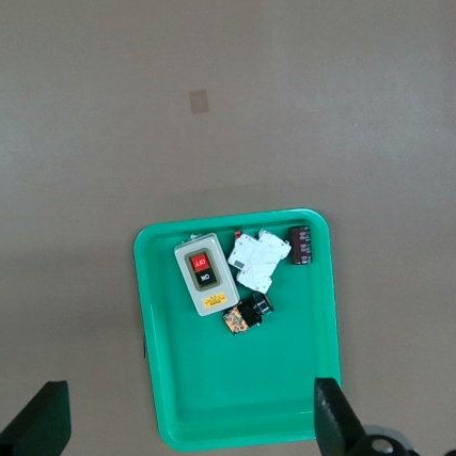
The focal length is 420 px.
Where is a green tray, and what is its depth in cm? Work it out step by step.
Pixel: (228, 391)
Edges: (229, 216), (252, 445)
Size in the image = sqrt((252 - 229)^2 + (445 - 216)^2) = 230 px
Physical size ≈ 33.0 cm
Depth = focal length * physical size / size in the image = 420 * 33.0 / 230 = 60.3 cm
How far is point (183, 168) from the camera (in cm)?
57.1
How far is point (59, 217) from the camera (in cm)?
58.1
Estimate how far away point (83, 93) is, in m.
0.558
